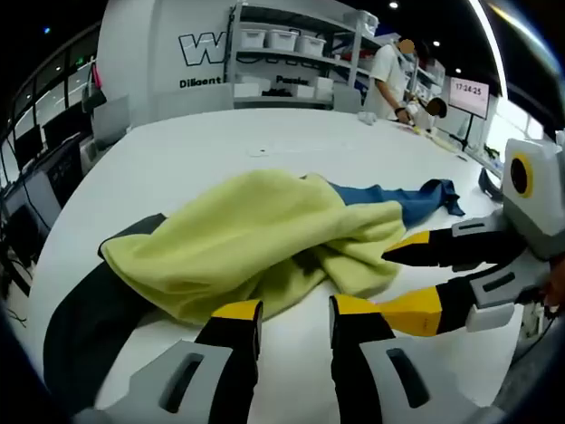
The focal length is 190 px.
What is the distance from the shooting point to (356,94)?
78.54 inches

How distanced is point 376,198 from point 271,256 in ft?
0.708

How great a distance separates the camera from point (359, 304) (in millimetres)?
86

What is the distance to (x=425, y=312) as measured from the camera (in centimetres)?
7.2

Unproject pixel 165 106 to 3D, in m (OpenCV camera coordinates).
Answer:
(-0.594, -0.529, 0.728)

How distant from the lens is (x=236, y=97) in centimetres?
163.6

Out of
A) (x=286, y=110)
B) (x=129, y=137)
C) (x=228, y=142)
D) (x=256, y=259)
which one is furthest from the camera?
(x=286, y=110)

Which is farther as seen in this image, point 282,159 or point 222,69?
point 222,69

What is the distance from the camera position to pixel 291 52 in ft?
4.927

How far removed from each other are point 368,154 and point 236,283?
0.459 m

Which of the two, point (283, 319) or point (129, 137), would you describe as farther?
point (129, 137)

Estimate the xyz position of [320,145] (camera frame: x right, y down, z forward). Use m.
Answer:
(0.096, -0.167, 0.456)

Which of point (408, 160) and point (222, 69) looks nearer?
point (408, 160)

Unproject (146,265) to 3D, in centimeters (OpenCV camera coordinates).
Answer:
(-8.9, 3.5, 9.9)

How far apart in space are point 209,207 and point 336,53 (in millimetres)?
3300

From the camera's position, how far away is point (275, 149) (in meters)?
0.404

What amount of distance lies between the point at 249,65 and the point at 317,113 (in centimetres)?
186.2

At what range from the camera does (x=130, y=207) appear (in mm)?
224

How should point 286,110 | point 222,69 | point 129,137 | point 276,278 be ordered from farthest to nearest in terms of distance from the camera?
point 222,69
point 286,110
point 129,137
point 276,278

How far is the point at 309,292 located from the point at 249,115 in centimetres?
72.3

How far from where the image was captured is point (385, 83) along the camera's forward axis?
988 millimetres

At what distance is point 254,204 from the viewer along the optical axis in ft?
0.508

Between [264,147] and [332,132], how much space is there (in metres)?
0.283
